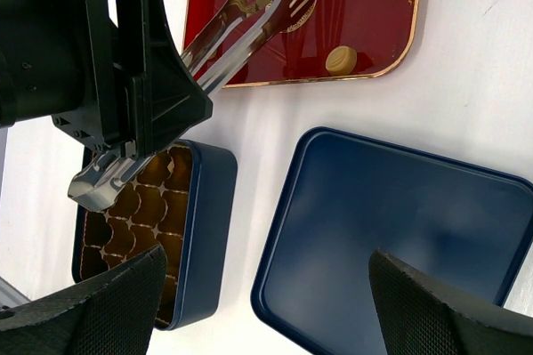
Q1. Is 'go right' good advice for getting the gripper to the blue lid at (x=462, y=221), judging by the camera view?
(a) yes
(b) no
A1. (a) yes

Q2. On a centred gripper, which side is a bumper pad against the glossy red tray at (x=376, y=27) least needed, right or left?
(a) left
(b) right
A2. (a) left

